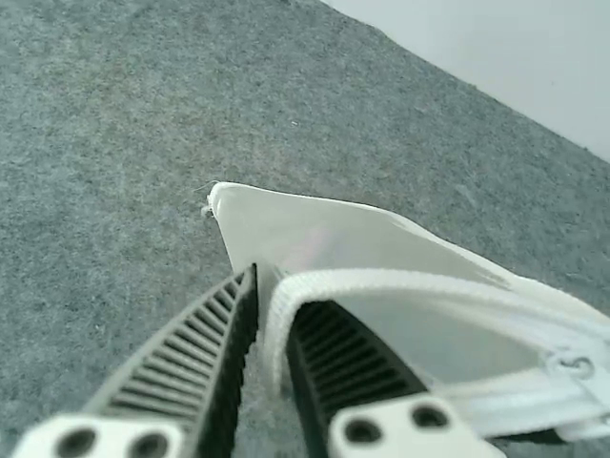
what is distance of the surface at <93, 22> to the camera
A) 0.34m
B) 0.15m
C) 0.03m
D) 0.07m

A

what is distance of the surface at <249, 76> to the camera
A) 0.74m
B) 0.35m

B

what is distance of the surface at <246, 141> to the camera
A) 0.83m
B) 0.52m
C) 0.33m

C

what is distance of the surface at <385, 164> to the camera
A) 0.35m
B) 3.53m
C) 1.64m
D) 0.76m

A

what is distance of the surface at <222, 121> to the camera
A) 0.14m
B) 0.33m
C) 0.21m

B

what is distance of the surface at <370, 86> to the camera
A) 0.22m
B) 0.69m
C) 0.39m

C

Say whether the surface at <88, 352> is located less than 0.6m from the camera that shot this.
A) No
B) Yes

B

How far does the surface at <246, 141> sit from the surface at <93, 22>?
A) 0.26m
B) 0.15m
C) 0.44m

B

